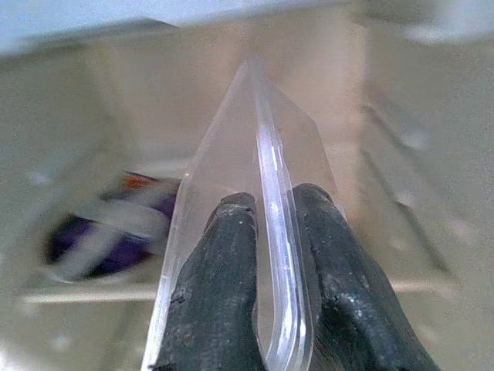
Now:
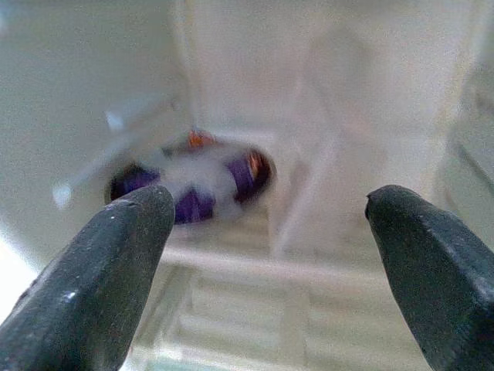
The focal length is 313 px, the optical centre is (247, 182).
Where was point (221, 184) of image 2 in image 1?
[153, 222]
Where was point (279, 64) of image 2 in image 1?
[199, 97]
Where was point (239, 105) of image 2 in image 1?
[170, 137]
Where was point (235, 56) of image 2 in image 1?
[158, 93]
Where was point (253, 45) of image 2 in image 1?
[173, 83]
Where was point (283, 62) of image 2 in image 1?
[203, 95]
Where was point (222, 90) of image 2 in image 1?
[152, 126]
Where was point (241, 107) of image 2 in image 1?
[172, 139]
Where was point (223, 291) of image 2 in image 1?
hidden
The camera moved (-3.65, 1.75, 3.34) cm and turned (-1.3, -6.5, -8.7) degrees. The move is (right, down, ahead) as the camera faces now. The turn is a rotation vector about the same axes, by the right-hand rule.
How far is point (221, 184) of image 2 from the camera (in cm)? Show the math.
In image 1: (153, 222)
Lens distortion: small
Corrected for the turn = (153, 222) rotated by (1.3, 6.5, 8.7) degrees = (186, 202)
Parallax in x = 186 − 221 = -35 px
Pixels from centre = 186 − 247 = -61 px
Depth = (focal length × move right − pixels from centre × move ahead) / parallax = (313 × (-3.65) − (-61) × 3.34) / (-35) = (-1142.45 − (-203.74)) / (-35) = -938.71 / (-35) = 26.8 cm
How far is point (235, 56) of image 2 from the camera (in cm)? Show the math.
In image 1: (158, 93)
Lens distortion: small
Corrected for the turn = (158, 93) rotated by (1.3, 6.5, 8.7) degrees = (209, 78)
Parallax in x = 209 − 235 = -26 px
Pixels from centre = 209 − 247 = -38 px
Depth = (focal length × move right − pixels from centre × move ahead) / parallax = (313 × (-3.65) − (-38) × 3.34) / (-26) = (-1142.45 − (-126.92)) / (-26) = -1015.53 / (-26) = 39.1 cm
